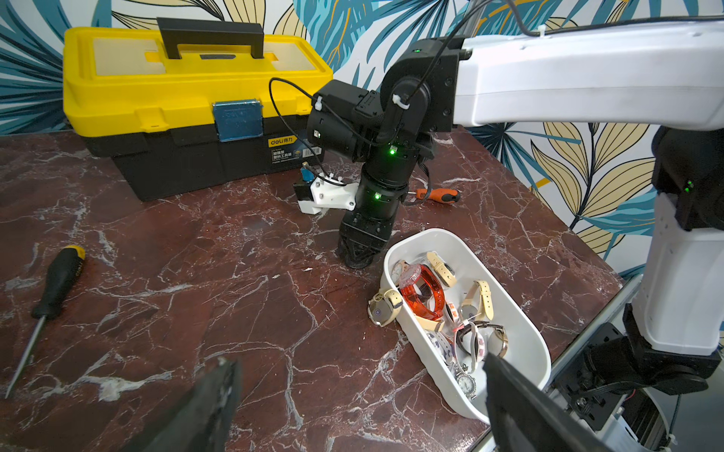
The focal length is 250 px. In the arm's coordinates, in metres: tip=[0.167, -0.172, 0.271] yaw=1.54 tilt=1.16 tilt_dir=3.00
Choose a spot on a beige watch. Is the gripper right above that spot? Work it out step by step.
Beige watch: at (438, 266)
Where the gripper would land: (303, 417)
Error right in the image ≈ 0.180 m
Error up in the image ≈ 0.183 m
Image right, in the arm's axes = (cos(yaw), sin(yaw)) = (cos(1.54), sin(1.54)) = (0.031, 1.000)
Image up, in the arm's axes = (-sin(yaw), cos(yaw)) = (-1.000, 0.031)
Move = error right × image right + error up × image up = 0.180 × (0.031, 1.000) + 0.183 × (-1.000, 0.031) = (-0.177, 0.186) m
Target = tip + move = (0.167, -0.172) + (-0.177, 0.186) = (-0.010, 0.014) m
Length of the move = √((-0.177)² + 0.186²) = 0.257 m
Lined up (within 0.02 m)? 0.257 ≥ 0.02, so no
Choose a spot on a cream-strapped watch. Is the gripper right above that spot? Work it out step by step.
Cream-strapped watch: at (471, 313)
Where the gripper would land: (303, 417)
Error right in the image ≈ 0.248 m
Error up in the image ≈ 0.132 m
Image right, in the arm's axes = (cos(yaw), sin(yaw)) = (cos(1.54), sin(1.54)) = (0.031, 1.000)
Image up, in the arm's axes = (-sin(yaw), cos(yaw)) = (-1.000, 0.031)
Move = error right × image right + error up × image up = 0.248 × (0.031, 1.000) + 0.132 × (-1.000, 0.031) = (-0.124, 0.252) m
Target = tip + move = (0.167, -0.172) + (-0.124, 0.252) = (0.043, 0.080) m
Length of the move = √((-0.124)² + 0.252²) = 0.281 m
Lined up (within 0.02 m)? 0.281 ≥ 0.02, so no
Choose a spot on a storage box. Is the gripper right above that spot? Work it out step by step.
Storage box: at (167, 101)
Where the gripper would land: (303, 417)
Error right in the image ≈ -0.225 m
Error up in the image ≈ 0.296 m
Image right, in the arm's axes = (cos(yaw), sin(yaw)) = (cos(1.54), sin(1.54)) = (0.031, 1.000)
Image up, in the arm's axes = (-sin(yaw), cos(yaw)) = (-1.000, 0.031)
Move = error right × image right + error up × image up = -0.225 × (0.031, 1.000) + 0.296 × (-1.000, 0.031) = (-0.303, -0.216) m
Target = tip + move = (0.167, -0.172) + (-0.303, -0.216) = (-0.136, -0.388) m
Length of the move = √((-0.303)² + (-0.216)²) = 0.372 m
Lined up (within 0.02 m)? 0.372 ≥ 0.02, so no
